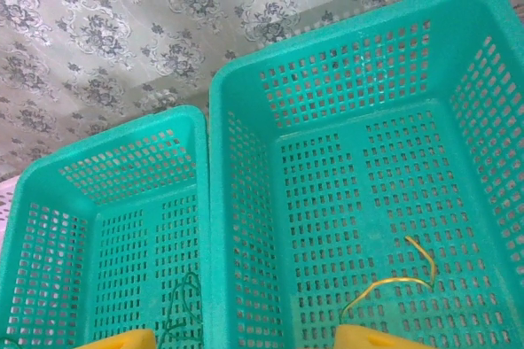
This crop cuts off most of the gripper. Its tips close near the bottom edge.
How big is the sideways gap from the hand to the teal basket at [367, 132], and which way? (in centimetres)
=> 14.2 to the right
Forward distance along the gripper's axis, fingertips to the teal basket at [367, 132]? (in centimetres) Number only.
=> 31.9
